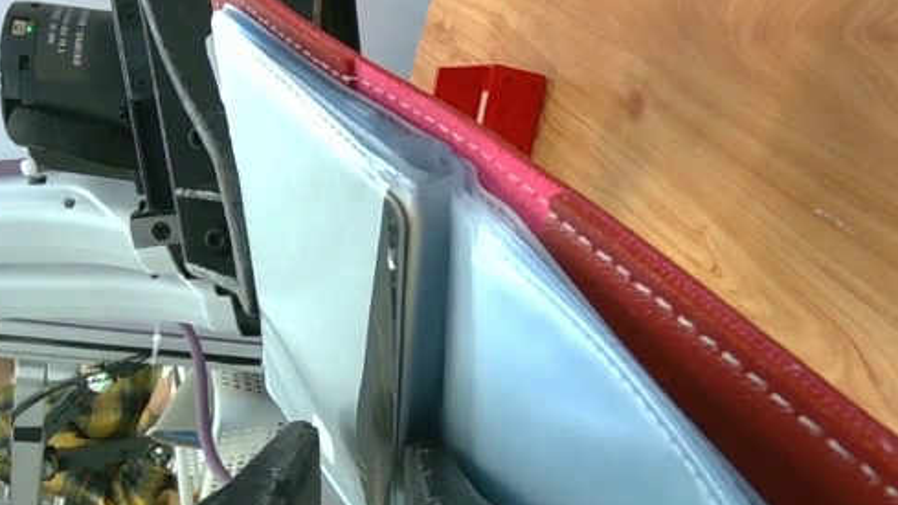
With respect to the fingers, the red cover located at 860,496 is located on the right.
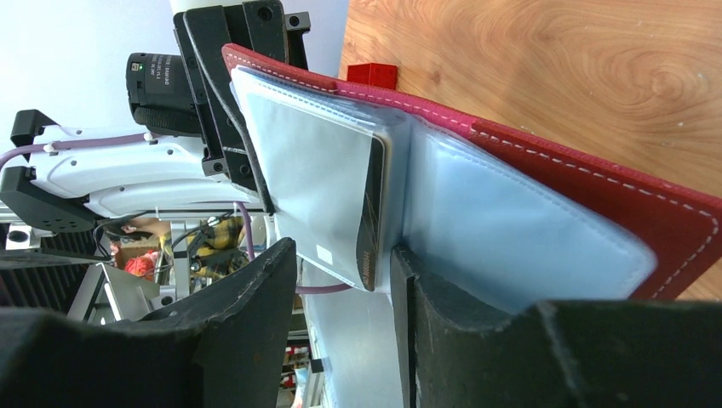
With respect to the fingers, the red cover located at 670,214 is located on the right.
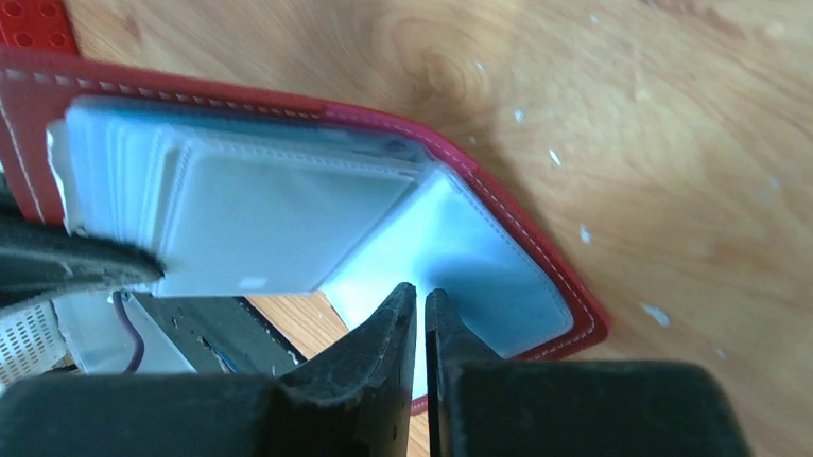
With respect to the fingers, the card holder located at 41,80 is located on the left.
